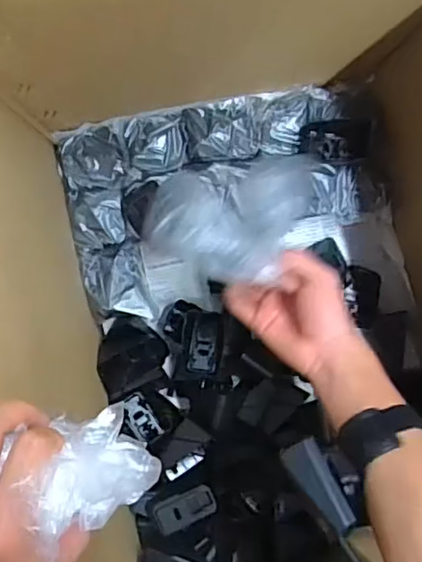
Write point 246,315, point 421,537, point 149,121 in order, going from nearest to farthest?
point 421,537 < point 246,315 < point 149,121

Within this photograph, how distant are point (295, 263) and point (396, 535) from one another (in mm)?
222

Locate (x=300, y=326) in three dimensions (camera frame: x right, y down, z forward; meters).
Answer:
(0.078, 0.039, 0.507)

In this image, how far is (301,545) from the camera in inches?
24.07

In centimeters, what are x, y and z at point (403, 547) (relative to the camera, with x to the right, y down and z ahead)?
(12.4, 17.2, 37.9)

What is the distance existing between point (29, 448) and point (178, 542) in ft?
1.428

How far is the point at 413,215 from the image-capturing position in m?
0.633

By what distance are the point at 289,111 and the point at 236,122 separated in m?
0.057

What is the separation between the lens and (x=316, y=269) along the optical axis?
19.54 inches

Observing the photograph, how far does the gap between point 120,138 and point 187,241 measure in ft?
0.662

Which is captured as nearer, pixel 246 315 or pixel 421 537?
pixel 421 537

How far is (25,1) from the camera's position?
34.9 cm

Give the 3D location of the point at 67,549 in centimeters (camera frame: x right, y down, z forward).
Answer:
(-7.4, 13.8, 30.0)

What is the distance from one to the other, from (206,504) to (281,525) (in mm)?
82

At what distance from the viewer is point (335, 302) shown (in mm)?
493

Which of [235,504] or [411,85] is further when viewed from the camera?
[235,504]

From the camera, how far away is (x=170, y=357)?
68.7 centimetres

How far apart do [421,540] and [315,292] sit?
20.5 centimetres

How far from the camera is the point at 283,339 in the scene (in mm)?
518

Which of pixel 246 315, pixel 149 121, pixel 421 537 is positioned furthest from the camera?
pixel 149 121

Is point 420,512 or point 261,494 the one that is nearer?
point 420,512

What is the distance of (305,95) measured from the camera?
619 mm

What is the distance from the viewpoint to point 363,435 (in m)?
0.439
